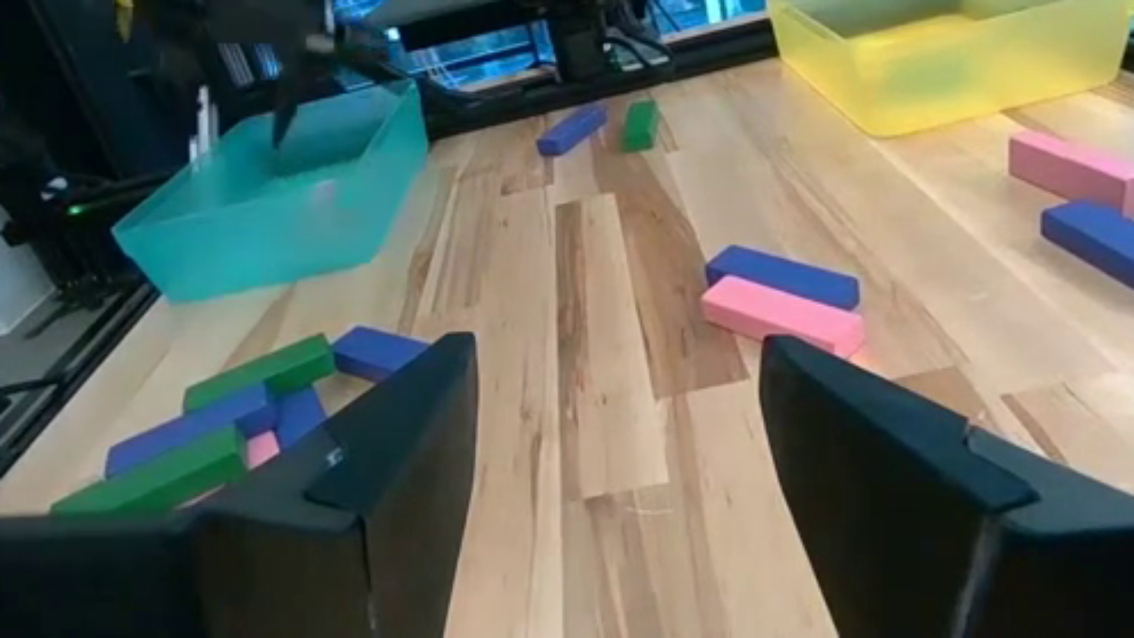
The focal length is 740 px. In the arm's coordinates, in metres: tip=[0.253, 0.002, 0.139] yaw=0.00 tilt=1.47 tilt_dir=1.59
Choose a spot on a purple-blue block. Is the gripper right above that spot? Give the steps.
Purple-blue block: pixel (245, 408)
Spot straight below the gripper: below the picture
Error right in the picture: about -0.199 m
Error up in the picture: about 0.191 m
Picture right, in the arm's axes = (cos(yaw), sin(yaw)) = (cos(0.00), sin(0.00)) = (1.000, 0.000)
Picture up, in the arm's axes = (-sin(yaw), cos(yaw)) = (0.000, 1.000)
Move = error right * picture right + error up * picture up = -0.199 * (1.000, 0.000) + 0.191 * (0.000, 1.000) = (-0.199, 0.191) m
Goal = tip + move = (0.253, 0.002) + (-0.199, 0.191) = (0.054, 0.193) m
Distance to move = sqrt((-0.199)^2 + 0.191^2) = 0.276 m
Lined up (within 0.02 m)? 0.276 >= 0.02, so no
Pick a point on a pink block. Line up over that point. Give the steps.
Pink block: pixel (748, 307)
Spot straight below the gripper: below the picture
Error right in the picture: about 0.044 m
Error up in the picture: about 0.211 m
Picture right, in the arm's axes = (cos(yaw), sin(yaw)) = (cos(0.00), sin(0.00)) = (1.000, 0.000)
Picture up, in the arm's axes = (-sin(yaw), cos(yaw)) = (0.000, 1.000)
Move = error right * picture right + error up * picture up = 0.044 * (1.000, 0.000) + 0.211 * (0.000, 1.000) = (0.044, 0.211) m
Goal = tip + move = (0.253, 0.002) + (0.044, 0.211) = (0.297, 0.213) m
Distance to move = sqrt(0.044^2 + 0.211^2) = 0.216 m
Lined up already (within 0.02 m)? 0.216 >= 0.02, so no
